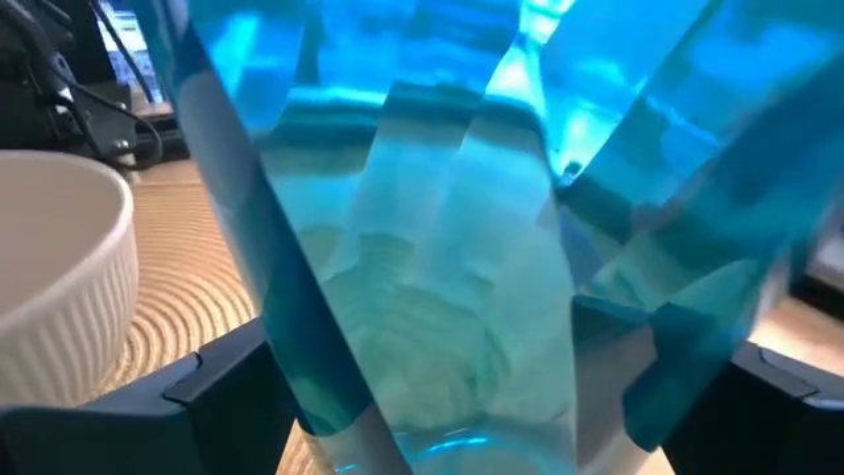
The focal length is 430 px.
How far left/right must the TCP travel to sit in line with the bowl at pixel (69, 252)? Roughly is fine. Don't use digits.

seven inches left

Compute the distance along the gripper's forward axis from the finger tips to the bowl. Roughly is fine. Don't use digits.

three inches

